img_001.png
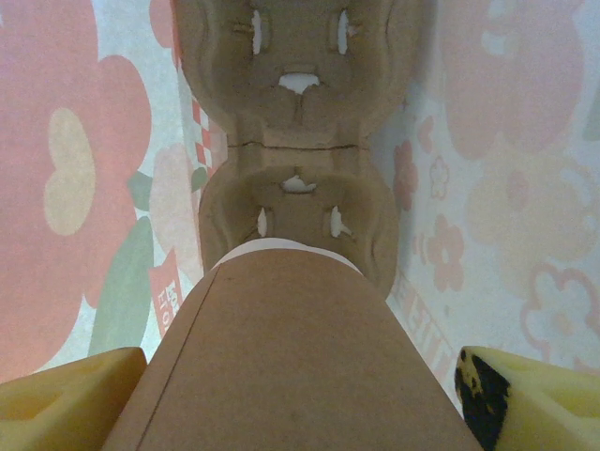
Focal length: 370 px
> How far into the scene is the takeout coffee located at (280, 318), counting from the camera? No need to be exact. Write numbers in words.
seventy-eight millimetres
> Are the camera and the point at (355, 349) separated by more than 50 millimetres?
yes
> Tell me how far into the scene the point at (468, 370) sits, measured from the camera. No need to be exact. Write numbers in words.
eighty-seven millimetres
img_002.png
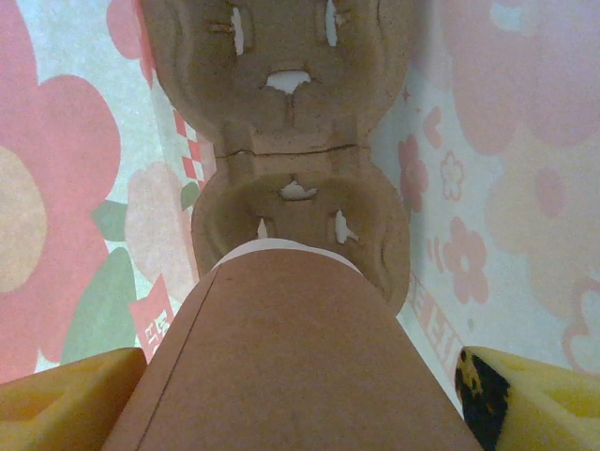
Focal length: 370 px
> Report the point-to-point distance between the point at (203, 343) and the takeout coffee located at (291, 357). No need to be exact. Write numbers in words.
eighteen millimetres
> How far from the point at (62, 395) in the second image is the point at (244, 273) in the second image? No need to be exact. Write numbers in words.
forty-six millimetres
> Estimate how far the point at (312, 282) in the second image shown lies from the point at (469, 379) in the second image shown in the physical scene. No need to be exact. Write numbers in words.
forty-three millimetres
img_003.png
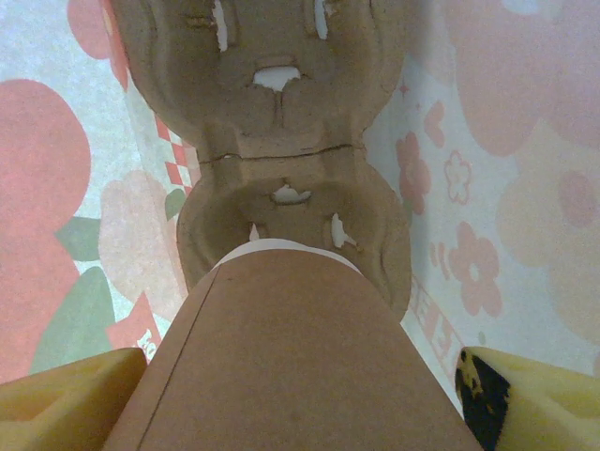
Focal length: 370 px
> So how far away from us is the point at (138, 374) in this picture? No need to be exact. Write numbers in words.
eighty-six millimetres
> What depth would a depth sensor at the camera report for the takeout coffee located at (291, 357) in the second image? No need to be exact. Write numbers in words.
sixty-seven millimetres
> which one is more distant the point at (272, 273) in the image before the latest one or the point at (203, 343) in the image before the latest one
the point at (272, 273) in the image before the latest one
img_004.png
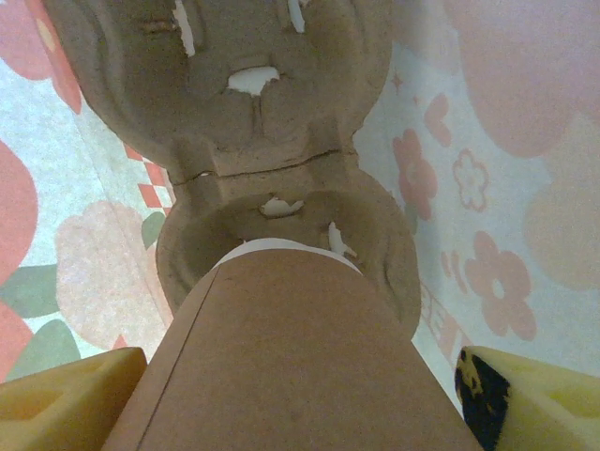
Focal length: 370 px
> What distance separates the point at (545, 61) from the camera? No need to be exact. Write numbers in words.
one hundred seventy-seven millimetres
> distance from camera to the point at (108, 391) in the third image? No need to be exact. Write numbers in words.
seventy-five millimetres
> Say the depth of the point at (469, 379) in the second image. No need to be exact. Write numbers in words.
eighty-six millimetres
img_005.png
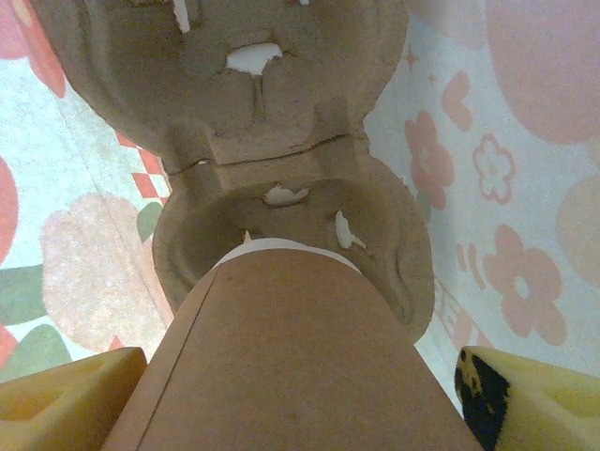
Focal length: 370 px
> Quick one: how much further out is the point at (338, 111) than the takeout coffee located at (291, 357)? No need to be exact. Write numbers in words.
seventy-three millimetres
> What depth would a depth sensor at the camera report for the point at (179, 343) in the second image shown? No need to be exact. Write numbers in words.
seventy-five millimetres
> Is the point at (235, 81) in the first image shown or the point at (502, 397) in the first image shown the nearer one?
the point at (502, 397) in the first image shown
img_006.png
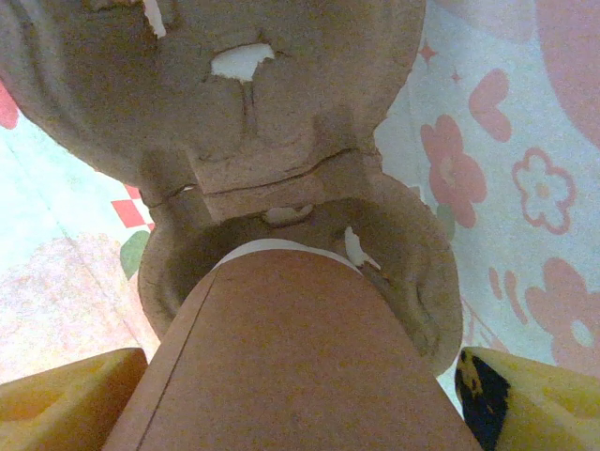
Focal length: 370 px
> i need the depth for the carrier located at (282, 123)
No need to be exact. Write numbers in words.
one hundred twenty-six millimetres
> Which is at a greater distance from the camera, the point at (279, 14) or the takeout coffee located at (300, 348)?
the point at (279, 14)
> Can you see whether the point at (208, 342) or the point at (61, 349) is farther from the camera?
the point at (61, 349)
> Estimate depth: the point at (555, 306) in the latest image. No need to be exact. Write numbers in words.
two hundred five millimetres
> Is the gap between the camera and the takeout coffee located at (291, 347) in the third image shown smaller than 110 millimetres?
yes
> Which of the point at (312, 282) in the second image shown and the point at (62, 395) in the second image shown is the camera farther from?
the point at (312, 282) in the second image shown
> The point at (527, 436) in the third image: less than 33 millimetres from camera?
no
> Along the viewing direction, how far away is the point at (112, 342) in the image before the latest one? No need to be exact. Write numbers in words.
two hundred twenty-one millimetres
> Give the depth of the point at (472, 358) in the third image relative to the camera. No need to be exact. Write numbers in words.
eighty-four millimetres
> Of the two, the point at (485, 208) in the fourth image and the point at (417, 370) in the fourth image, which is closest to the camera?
the point at (417, 370) in the fourth image
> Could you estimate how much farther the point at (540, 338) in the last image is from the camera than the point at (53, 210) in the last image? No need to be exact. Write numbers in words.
fifty-one millimetres
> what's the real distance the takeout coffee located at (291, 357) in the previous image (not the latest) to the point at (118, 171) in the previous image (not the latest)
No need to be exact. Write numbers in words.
one hundred fifty-one millimetres
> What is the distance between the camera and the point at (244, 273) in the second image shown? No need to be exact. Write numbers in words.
ninety-eight millimetres
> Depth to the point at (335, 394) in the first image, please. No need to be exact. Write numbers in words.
sixty-one millimetres
